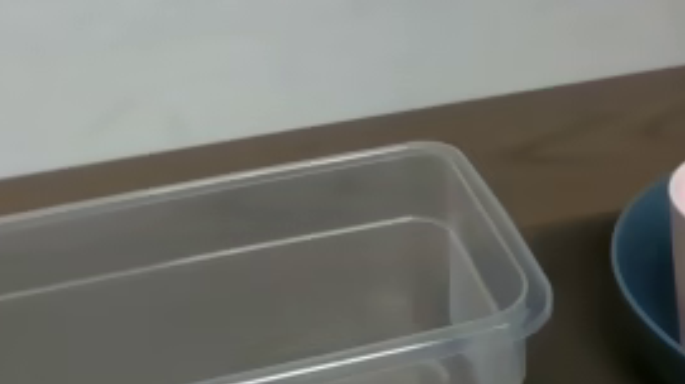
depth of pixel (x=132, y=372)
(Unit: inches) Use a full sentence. From the lens, pixel (x=132, y=372) is about 14.5in away.
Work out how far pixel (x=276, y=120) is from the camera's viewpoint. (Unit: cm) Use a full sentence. The depth of pixel (x=276, y=120) is 61.4cm.
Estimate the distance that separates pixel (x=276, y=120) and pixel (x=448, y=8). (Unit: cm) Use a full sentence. Measured in 3D, the distance from pixel (x=276, y=120) to pixel (x=448, y=8) is 14.9cm.
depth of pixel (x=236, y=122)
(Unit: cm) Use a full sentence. The depth of pixel (x=236, y=122) is 61.1cm.
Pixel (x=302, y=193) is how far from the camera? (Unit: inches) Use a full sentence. Along the camera's viewing axis, pixel (x=302, y=193) is 13.5in out.
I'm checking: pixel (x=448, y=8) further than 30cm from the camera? yes
